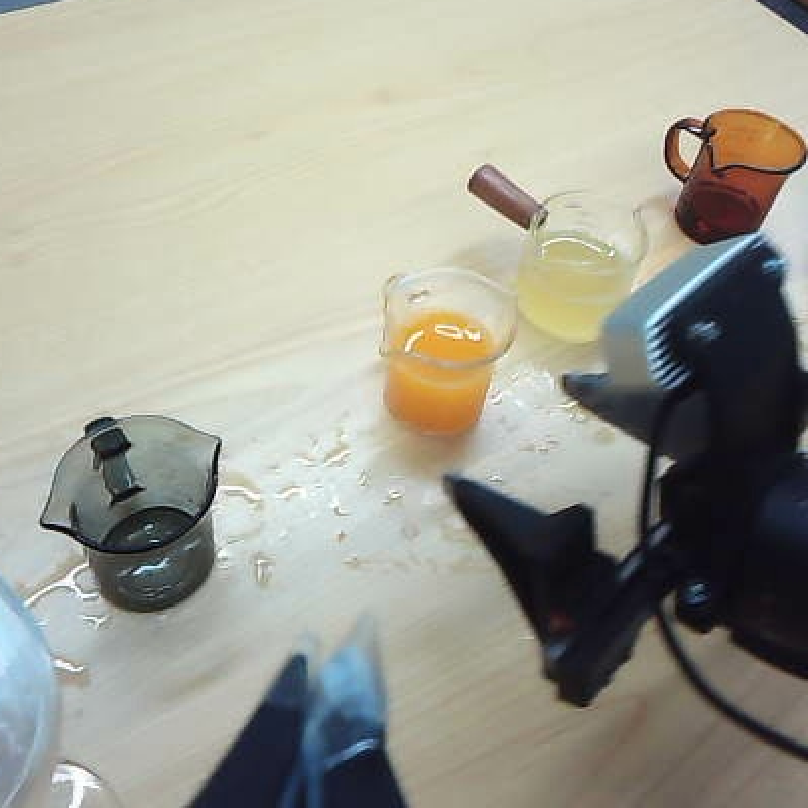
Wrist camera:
Input: gripper has to go left to reach the handle located at (494, 188)?
A. Yes
B. No
Output: B
